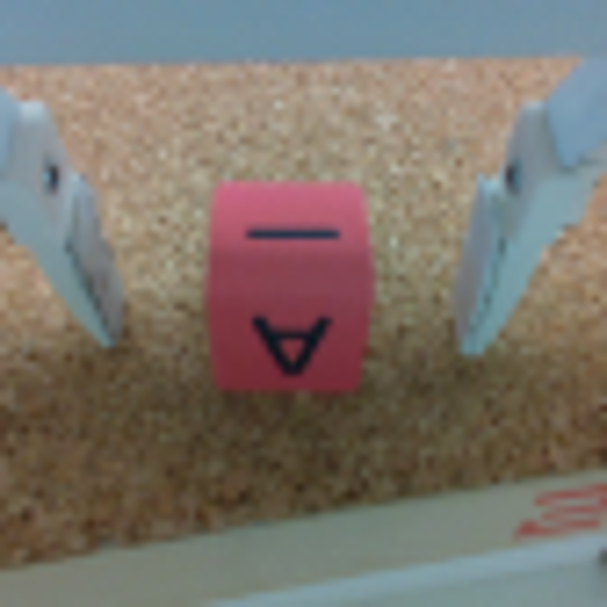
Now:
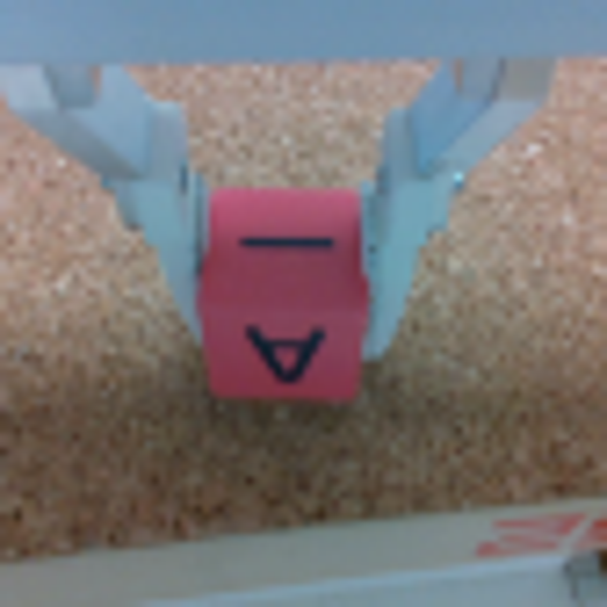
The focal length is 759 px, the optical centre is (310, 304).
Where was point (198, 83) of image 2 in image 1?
[192, 81]
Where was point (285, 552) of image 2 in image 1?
[315, 543]
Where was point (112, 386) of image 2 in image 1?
[120, 379]
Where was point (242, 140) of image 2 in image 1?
[242, 133]
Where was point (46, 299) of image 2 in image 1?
[47, 297]
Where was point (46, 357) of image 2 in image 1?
[52, 353]
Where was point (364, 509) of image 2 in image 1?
[398, 488]
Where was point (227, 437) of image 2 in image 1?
[246, 422]
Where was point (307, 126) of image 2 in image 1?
[308, 116]
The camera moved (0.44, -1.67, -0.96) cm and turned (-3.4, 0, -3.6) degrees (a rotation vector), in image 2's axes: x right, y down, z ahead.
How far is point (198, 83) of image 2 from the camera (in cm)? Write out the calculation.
Match in image 1: (192, 81)
Lens distortion: small
Without the rotation = (192, 81) rotated by (3.4, 0, 3.6) degrees = (206, 24)
Parallax in y = 24 - 83 = -59 px
Pixels from centre = 24 - 304 = -280 px
Depth = (focal length × move down - pixels from centre × move ahead) / parallax = (759 × (-1.67) - (-280) × (-0.96)) / (-59) = (-1267.53 - 268.8) / (-59) = -1536.33 / (-59) = 26.0 cm
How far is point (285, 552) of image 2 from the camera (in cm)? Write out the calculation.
Match in image 1: (315, 543)
Lens distortion: small
Without the rotation = (315, 543) rotated by (3.4, 0, 3.6) degrees = (302, 494)
Parallax in y = 494 - 552 = -58 px
Pixels from centre = 494 - 304 = 190 px
Depth = (focal length × move down - pixels from centre × move ahead) / parallax = (759 × (-1.67) - 190 × (-0.96)) / (-58) = (-1267.53 - (-182.4)) / (-58) = -1085.13 / (-58) = 18.7 cm
